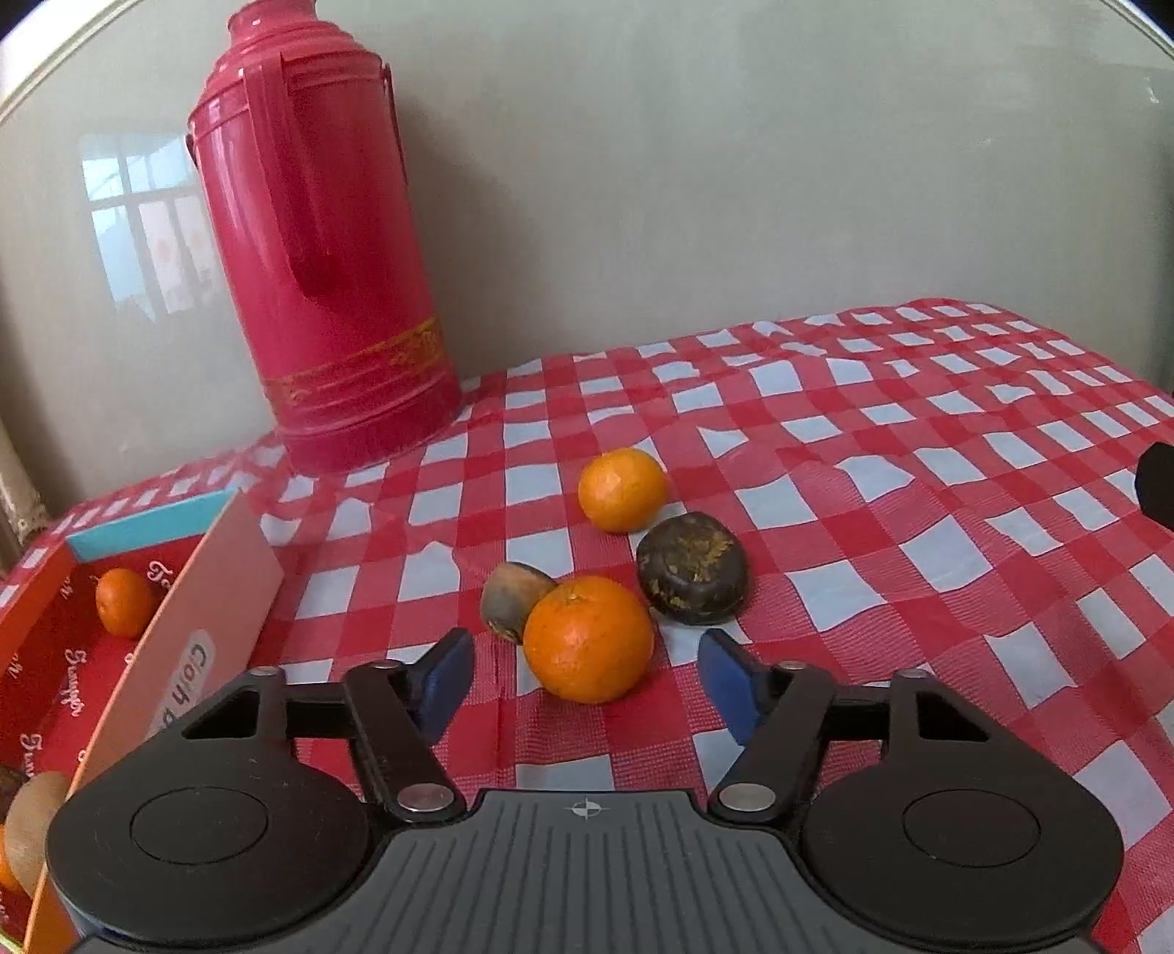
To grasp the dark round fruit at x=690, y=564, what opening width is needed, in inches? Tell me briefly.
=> For the dark round fruit at x=690, y=564, the width is 1.6 in.
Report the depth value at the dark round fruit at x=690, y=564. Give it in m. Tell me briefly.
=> The dark round fruit at x=690, y=564 appears at a camera distance of 0.190 m.
